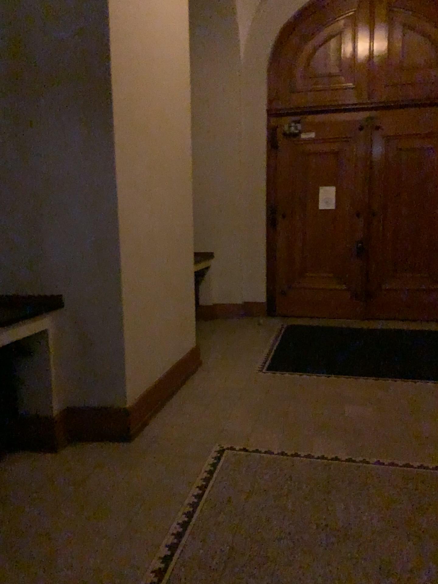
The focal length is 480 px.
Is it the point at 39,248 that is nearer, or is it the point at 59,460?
the point at 59,460

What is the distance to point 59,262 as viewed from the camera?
3059mm

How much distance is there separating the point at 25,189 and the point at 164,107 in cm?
127

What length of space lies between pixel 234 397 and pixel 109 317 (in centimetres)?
132

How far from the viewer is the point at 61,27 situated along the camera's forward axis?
9.39ft

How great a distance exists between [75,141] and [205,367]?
245 centimetres

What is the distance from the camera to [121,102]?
9.69ft

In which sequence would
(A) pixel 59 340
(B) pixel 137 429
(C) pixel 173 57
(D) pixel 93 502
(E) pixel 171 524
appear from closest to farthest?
(E) pixel 171 524 → (D) pixel 93 502 → (A) pixel 59 340 → (B) pixel 137 429 → (C) pixel 173 57

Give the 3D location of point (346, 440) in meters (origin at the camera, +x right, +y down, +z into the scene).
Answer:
(0.81, 0.98, 3.06)

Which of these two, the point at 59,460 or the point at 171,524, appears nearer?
the point at 171,524

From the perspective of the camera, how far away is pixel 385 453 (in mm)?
2867

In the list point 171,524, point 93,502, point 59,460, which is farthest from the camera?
point 59,460

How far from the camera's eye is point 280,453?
2.90 m

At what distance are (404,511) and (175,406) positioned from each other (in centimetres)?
183

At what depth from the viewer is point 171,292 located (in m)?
3.92

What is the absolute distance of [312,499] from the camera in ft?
7.95

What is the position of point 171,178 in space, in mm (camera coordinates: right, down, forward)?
(-372, -853, 3840)

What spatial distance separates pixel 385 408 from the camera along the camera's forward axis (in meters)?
3.53

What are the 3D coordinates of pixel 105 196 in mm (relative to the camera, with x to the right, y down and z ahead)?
(-694, -548, 2973)

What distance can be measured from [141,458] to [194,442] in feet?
1.20

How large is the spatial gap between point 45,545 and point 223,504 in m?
0.83

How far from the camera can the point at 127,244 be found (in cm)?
307
